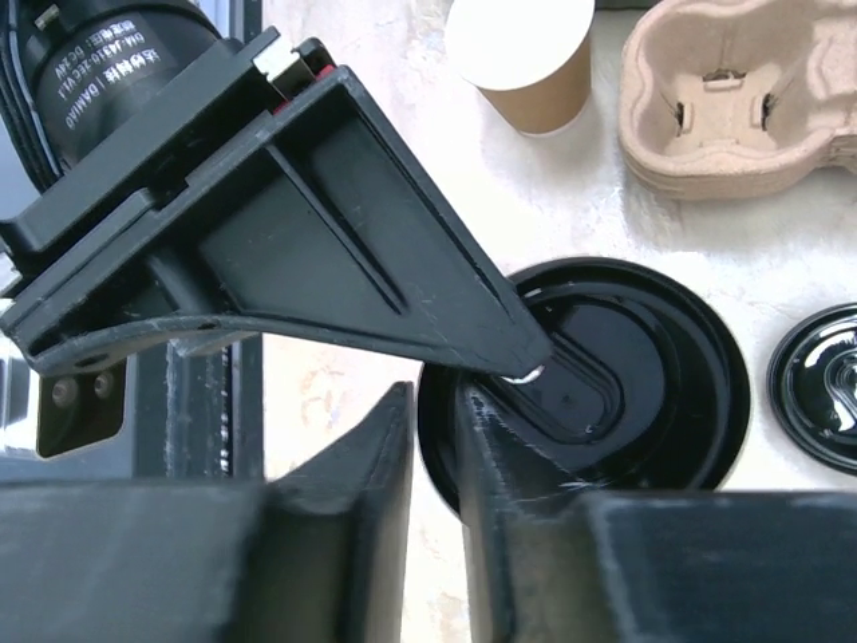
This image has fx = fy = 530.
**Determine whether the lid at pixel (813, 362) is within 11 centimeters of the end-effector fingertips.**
no

